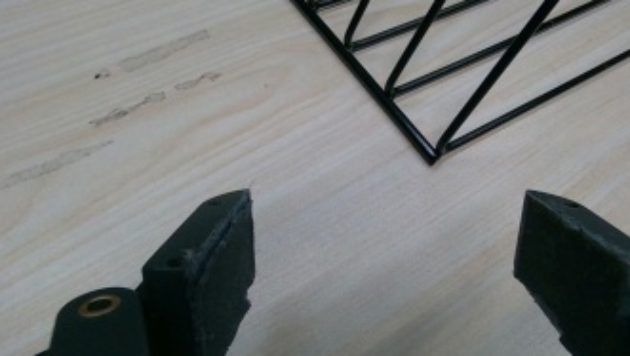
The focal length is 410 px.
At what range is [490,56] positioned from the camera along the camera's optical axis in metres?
0.184

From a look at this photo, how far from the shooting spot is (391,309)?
0.411ft

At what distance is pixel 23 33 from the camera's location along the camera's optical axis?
7.66 inches

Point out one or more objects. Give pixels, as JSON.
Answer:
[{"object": "wire rack", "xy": [480, 69]}]

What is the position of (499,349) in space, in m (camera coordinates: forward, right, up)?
(0.117, 0.055, -0.051)

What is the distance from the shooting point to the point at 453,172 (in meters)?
0.151

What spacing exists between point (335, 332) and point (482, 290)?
1.91 inches

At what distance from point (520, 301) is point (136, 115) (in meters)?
0.154

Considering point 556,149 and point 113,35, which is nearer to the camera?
point 556,149

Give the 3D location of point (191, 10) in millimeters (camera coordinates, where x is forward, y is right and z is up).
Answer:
(200, -57, 78)

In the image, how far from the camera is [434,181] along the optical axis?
149mm

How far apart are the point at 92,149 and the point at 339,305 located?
0.353ft

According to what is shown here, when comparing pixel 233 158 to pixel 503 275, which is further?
pixel 233 158

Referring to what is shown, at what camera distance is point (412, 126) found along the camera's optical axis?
0.158m

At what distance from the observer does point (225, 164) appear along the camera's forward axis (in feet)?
0.507

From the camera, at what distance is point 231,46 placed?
187 millimetres

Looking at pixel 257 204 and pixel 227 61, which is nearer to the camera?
pixel 257 204

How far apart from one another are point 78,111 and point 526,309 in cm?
17.7
